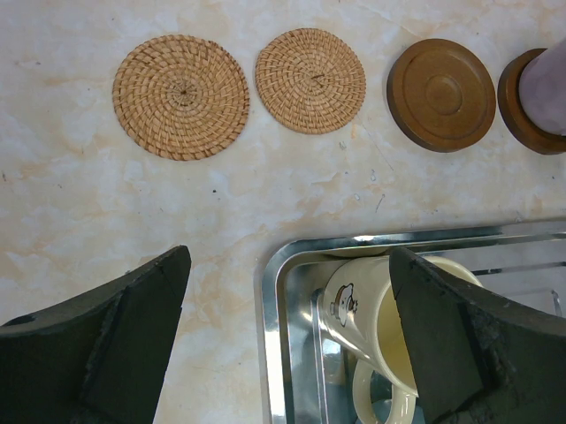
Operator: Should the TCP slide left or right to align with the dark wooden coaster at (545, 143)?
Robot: right
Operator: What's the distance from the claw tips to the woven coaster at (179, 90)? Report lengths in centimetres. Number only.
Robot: 19.6
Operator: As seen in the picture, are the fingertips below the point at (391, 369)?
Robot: no
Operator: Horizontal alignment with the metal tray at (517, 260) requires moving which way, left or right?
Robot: right
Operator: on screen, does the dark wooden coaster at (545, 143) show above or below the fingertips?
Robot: above
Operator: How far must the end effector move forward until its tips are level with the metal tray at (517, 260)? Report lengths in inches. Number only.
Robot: 3.7
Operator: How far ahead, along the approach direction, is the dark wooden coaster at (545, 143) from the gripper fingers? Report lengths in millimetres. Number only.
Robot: 190
